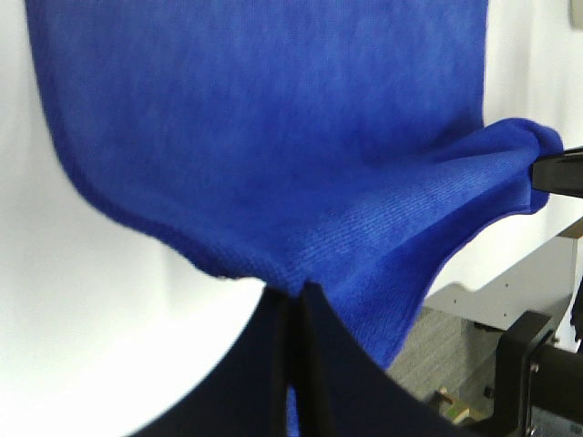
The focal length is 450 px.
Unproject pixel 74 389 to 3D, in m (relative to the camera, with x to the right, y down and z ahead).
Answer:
(-0.091, 0.080, 0.191)

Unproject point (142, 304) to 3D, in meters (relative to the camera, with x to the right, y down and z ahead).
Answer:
(-0.067, 0.049, 0.207)

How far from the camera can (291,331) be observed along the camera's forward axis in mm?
103

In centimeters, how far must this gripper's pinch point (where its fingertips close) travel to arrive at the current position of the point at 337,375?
4.6

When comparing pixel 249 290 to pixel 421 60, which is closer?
pixel 249 290

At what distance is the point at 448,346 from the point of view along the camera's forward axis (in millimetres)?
2140

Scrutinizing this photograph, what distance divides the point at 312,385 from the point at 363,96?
9.14 inches

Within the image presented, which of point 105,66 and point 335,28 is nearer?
point 105,66

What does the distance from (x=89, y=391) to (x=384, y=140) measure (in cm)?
21.9

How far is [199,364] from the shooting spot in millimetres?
233

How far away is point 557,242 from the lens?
71.8 cm

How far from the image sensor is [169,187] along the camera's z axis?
0.196 m

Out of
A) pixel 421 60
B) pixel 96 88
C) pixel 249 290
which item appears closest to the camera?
pixel 96 88

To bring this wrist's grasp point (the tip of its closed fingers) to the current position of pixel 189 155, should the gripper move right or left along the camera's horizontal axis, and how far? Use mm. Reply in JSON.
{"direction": "left", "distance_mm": 45}

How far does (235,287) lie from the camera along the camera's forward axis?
0.243m

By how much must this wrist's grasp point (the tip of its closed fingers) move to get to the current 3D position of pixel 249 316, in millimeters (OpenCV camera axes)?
(-23, 34, 131)

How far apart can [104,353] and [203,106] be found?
0.386 feet

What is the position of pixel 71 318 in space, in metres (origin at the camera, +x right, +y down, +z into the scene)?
(-0.090, 0.049, 0.186)

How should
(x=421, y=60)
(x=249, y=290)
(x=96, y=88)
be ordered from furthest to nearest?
1. (x=421, y=60)
2. (x=249, y=290)
3. (x=96, y=88)

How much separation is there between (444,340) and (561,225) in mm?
1638

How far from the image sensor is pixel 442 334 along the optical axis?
2084 mm

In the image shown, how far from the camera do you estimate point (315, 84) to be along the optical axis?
253mm

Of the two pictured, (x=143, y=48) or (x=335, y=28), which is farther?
(x=335, y=28)

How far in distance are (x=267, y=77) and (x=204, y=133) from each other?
47 mm

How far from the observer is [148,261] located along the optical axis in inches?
8.11

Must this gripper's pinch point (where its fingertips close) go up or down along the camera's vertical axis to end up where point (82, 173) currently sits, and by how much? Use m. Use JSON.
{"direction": "up", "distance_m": 0.042}

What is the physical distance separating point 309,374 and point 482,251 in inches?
16.52
